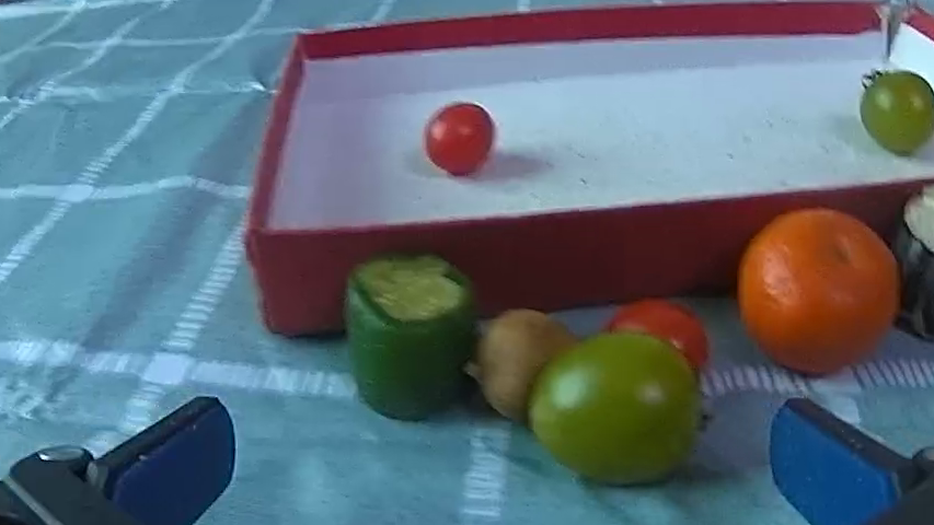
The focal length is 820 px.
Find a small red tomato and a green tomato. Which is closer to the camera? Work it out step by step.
Small red tomato: pixel (457, 139), depth ≈ 29.8 cm
Green tomato: pixel (614, 405), depth ≈ 15.8 cm
Depths: 15.8 < 29.8
Closer: green tomato
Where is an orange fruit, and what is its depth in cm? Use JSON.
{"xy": [815, 277], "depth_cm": 19.7}
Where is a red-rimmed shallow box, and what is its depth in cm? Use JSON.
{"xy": [650, 133], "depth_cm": 33.9}
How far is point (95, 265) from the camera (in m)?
0.259
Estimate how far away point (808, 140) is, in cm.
33.5
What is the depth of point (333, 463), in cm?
17.5
